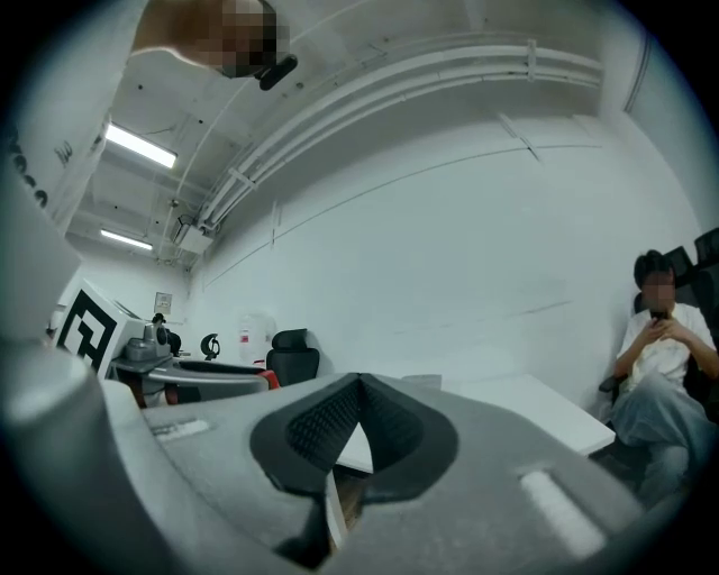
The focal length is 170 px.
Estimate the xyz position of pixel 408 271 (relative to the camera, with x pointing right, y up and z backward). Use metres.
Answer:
(0.281, 0.091, -0.975)

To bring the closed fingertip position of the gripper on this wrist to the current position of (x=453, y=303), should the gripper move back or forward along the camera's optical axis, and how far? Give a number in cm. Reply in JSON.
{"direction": "forward", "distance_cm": 72.2}

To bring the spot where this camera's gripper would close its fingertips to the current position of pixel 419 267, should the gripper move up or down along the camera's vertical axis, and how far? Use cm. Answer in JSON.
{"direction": "up", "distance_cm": 16.2}

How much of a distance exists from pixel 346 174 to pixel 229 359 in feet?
8.187

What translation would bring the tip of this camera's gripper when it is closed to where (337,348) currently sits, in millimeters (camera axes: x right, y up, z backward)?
(-147, -361, -976)

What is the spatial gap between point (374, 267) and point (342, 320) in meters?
0.408

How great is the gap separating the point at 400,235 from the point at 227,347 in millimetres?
2381

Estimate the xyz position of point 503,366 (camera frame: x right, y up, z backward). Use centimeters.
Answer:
(70.3, -39.4, -64.0)

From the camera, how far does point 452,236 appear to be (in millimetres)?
891

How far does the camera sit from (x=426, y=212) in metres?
0.987

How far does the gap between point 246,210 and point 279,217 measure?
1.116 metres

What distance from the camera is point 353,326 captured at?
1.063 metres

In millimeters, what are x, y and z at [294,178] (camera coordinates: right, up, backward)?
(-809, 1337, -1799)

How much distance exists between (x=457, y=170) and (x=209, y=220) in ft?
10.234

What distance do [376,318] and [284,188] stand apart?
1.970 m

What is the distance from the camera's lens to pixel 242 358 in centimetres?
118.9

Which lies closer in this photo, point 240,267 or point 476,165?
point 476,165

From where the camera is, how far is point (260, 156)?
1.267m

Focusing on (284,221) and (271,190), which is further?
(271,190)

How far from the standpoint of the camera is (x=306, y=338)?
47.84 inches

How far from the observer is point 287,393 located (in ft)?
0.252

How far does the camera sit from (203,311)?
242.3 cm

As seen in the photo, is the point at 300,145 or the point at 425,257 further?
the point at 300,145

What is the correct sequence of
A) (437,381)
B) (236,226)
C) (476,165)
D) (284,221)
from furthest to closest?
1. (236,226)
2. (284,221)
3. (476,165)
4. (437,381)

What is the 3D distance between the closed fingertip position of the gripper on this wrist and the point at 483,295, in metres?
0.914

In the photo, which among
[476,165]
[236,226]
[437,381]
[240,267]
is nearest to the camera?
[437,381]

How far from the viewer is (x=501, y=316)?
0.698 m
